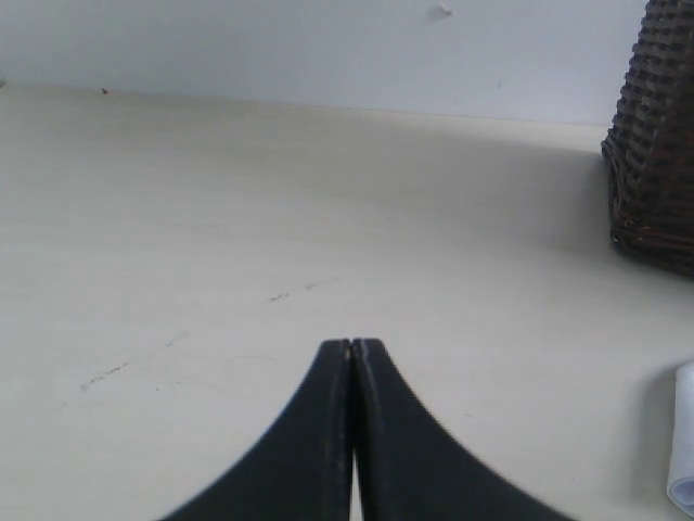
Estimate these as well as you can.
Question: Aligning with the shirt near [682, 435]. Lateral correction? Vertical correction (cm)? No need to be exact. Use signs: + is right and down.
Answer: +19, +14

Question: Tell me how far into the scene the shirt near [682, 435] sits, measured from the camera. Use cm. No need to be exact.
Answer: 30

